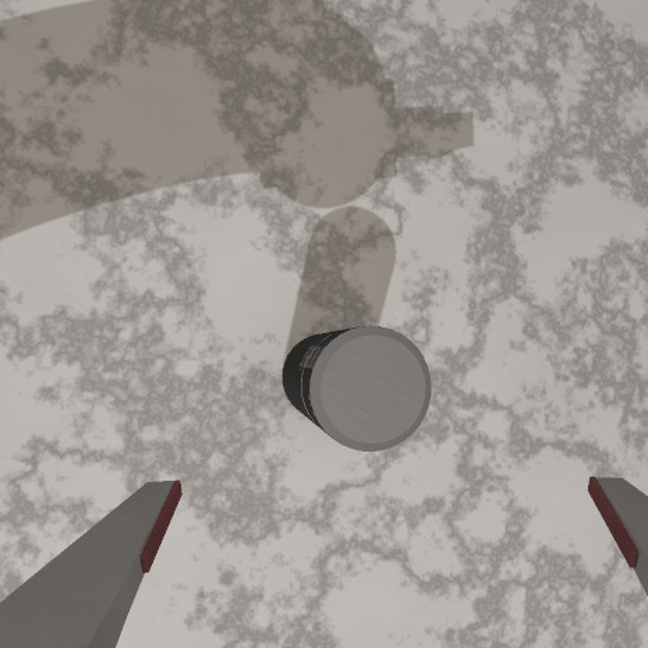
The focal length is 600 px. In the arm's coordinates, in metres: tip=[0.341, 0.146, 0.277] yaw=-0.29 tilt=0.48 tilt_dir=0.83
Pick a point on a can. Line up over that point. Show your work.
Can: pixel (360, 385)
Spot straight below the gripper: (287, 402)
Offset right in the picture ~ 0.017 m
Offset up in the picture ~ 0.018 m
Picture right, in the arm's axes = (cos(yaw), sin(yaw)) = (cos(-0.29), sin(-0.29)) = (0.958, -0.286)
Picture up, in the arm's axes = (-sin(yaw), cos(yaw)) = (0.286, 0.958)
Move = offset right * picture right + offset up * picture up = 0.017 * (0.958, -0.286) + 0.018 * (0.286, 0.958) = (0.021, 0.012) m
Target = tip + move = (0.341, 0.146) + (0.021, 0.012) = (0.362, 0.158) m
Length of the move = sqrt(0.021**2 + 0.012**2) = 0.024 m
Lined up before the move (within 0.02 m)? 0.024 >= 0.02, so no
